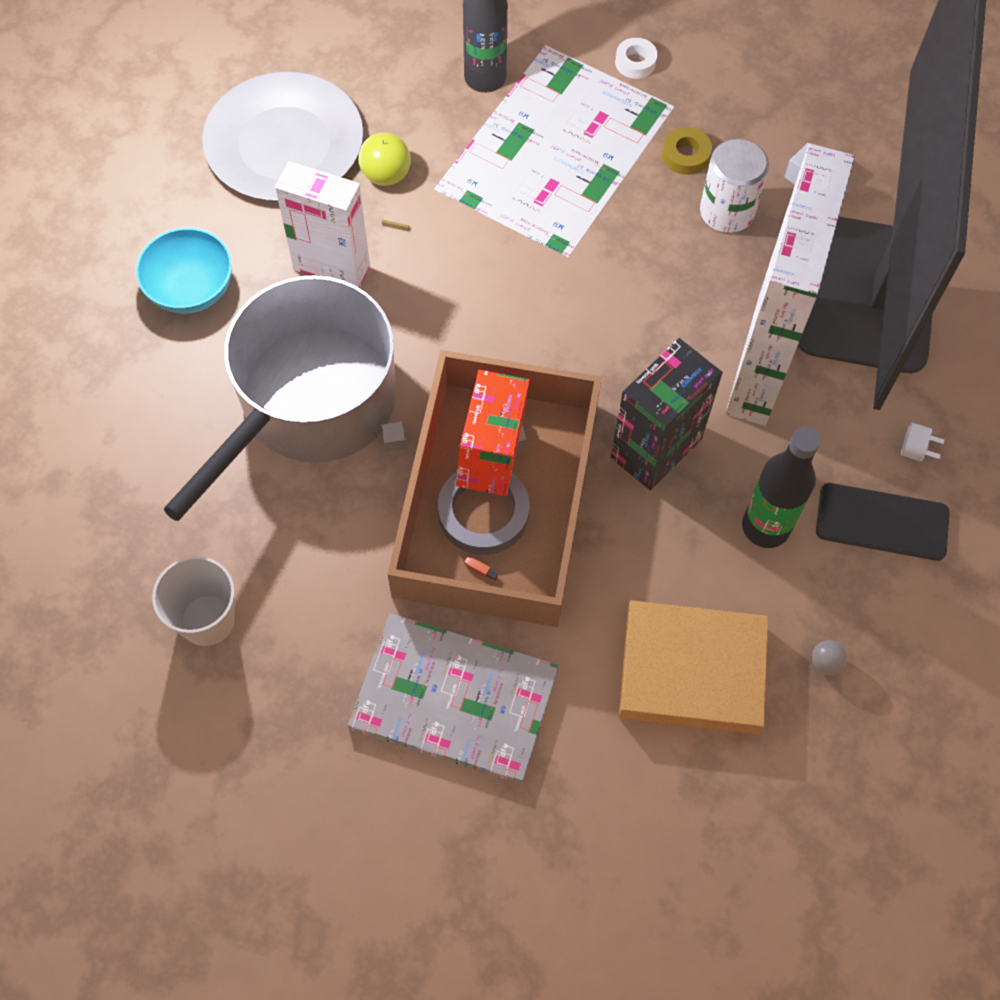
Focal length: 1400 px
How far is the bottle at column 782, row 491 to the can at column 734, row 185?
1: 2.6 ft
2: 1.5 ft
2
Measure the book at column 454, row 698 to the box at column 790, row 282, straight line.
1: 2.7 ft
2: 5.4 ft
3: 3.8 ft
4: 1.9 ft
4
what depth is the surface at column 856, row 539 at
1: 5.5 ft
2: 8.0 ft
1
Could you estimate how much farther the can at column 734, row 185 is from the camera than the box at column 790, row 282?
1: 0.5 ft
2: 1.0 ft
2
